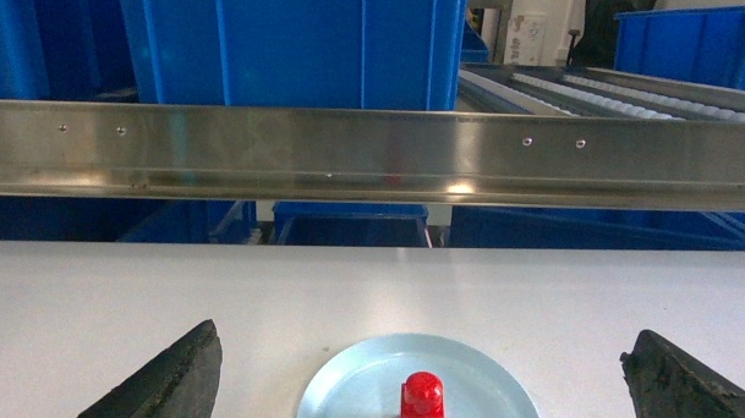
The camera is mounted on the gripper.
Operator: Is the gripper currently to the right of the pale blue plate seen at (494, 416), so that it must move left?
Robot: no
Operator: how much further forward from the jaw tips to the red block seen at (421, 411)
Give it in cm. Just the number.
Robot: 15.8
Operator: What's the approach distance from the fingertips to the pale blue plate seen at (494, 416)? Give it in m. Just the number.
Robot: 0.184
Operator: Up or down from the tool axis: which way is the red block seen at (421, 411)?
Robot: down
